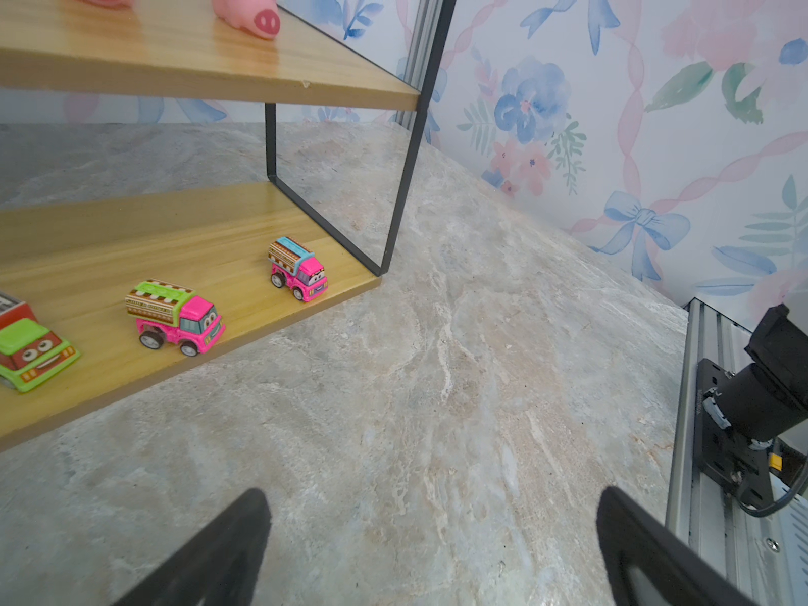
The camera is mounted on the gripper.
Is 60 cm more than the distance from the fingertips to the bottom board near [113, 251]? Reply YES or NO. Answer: YES
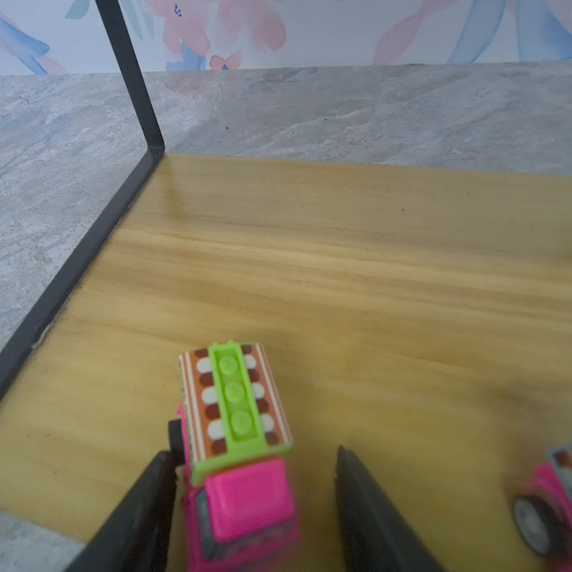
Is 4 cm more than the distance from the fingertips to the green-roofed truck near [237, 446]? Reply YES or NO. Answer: YES
